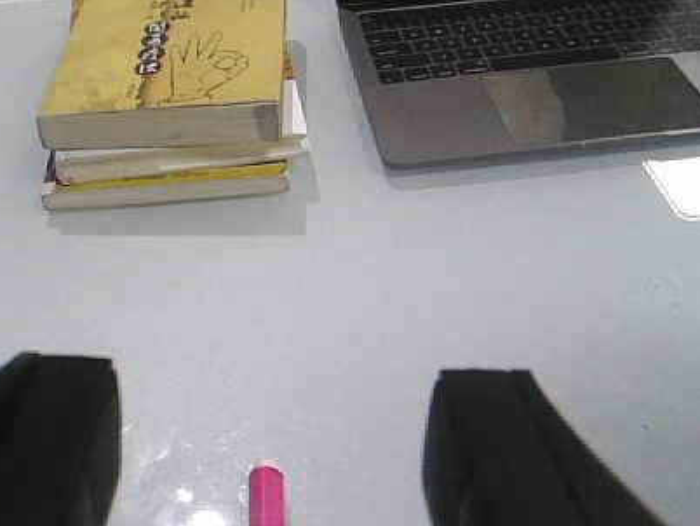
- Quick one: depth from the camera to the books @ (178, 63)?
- It's 51.9 cm away.
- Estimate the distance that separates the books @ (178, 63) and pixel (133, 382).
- 20.6 cm or so.
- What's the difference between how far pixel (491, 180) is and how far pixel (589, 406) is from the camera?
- Close to 12.1 cm.
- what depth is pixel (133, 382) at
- Approximately 42.7 cm.
